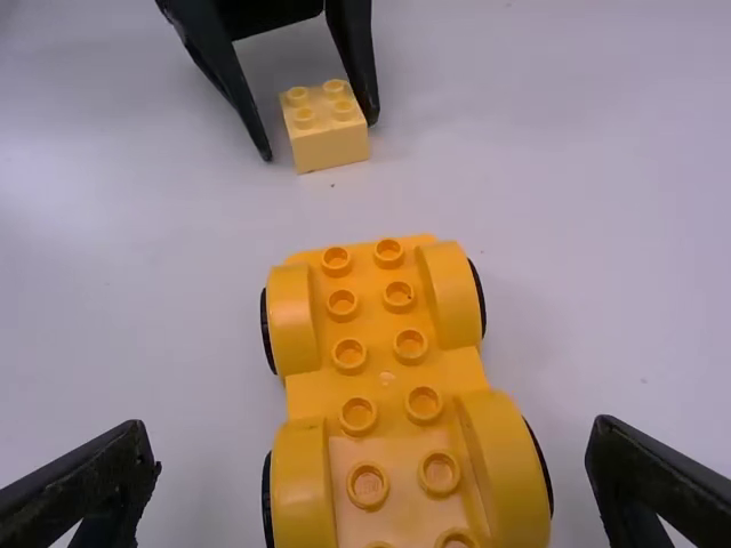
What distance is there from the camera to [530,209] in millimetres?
175

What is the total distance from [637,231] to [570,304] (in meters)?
0.045

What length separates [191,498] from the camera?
121 mm

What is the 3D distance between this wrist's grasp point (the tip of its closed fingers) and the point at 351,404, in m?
0.016

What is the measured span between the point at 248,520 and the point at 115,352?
0.241 ft

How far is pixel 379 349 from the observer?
0.394 feet

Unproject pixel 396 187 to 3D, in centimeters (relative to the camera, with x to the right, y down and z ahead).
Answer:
(1.2, -3.8, 18.7)

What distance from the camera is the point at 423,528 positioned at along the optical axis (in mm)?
93

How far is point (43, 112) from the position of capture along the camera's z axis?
0.789 feet

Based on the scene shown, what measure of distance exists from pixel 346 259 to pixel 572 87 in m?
0.165

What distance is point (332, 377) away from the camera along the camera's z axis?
0.382 feet

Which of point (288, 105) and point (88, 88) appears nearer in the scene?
point (288, 105)

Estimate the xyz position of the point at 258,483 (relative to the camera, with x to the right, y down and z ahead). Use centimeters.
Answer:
(-3.0, 5.6, 12.2)

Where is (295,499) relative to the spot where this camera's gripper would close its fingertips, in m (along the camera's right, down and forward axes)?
(-0.015, 0.009, -0.006)

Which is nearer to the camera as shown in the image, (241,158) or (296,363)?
(296,363)

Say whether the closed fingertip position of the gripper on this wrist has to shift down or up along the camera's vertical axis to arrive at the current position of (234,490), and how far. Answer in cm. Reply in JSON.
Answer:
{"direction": "down", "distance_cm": 2.3}

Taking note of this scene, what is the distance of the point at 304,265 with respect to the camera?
13.0cm

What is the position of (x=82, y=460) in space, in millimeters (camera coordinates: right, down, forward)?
(-47, 30, 74)

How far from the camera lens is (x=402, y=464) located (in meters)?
0.102

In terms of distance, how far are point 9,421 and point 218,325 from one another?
2.68 inches

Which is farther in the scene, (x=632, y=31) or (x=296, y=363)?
(x=632, y=31)

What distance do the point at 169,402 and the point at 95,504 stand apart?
0.063m

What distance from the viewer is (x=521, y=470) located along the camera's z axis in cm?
8.9

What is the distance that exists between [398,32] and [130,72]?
0.523 ft

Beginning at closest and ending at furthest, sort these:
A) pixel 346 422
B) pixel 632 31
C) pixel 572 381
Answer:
pixel 346 422 → pixel 572 381 → pixel 632 31

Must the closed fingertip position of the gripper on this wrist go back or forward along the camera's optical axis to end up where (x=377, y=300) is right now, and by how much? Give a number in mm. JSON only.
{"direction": "forward", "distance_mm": 35}

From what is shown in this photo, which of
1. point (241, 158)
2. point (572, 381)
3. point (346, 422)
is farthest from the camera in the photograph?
point (241, 158)
